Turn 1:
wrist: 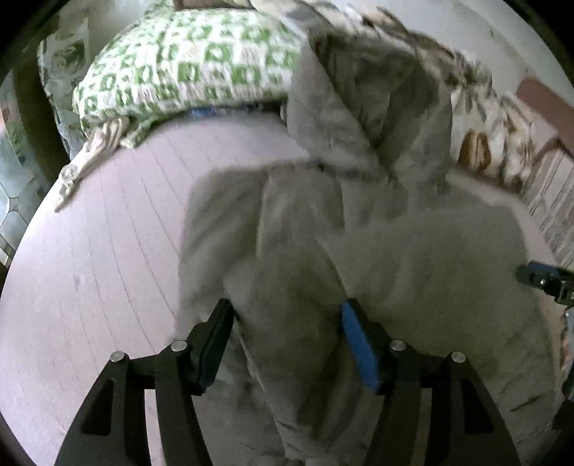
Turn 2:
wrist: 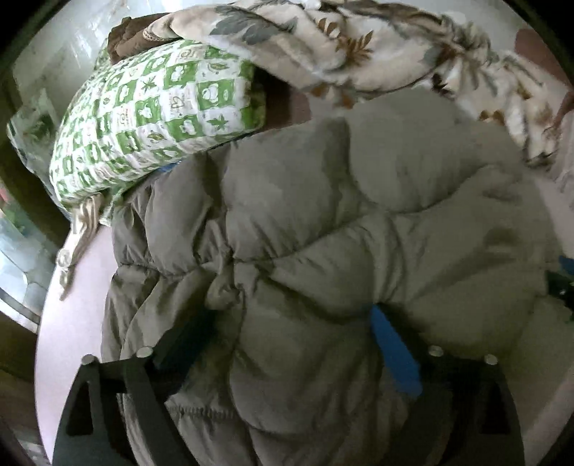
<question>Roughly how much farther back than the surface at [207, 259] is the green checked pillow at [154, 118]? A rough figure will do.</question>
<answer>7 centimetres</answer>
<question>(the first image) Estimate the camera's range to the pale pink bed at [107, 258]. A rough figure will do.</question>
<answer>19 centimetres</answer>
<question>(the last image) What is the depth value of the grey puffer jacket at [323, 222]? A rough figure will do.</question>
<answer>12 centimetres</answer>
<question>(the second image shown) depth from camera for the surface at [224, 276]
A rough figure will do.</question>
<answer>12 centimetres</answer>
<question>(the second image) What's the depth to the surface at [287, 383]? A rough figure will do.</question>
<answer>8 centimetres</answer>
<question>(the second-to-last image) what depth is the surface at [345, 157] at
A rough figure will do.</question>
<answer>24 centimetres</answer>
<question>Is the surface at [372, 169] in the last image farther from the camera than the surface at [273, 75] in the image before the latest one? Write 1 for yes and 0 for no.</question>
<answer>0</answer>
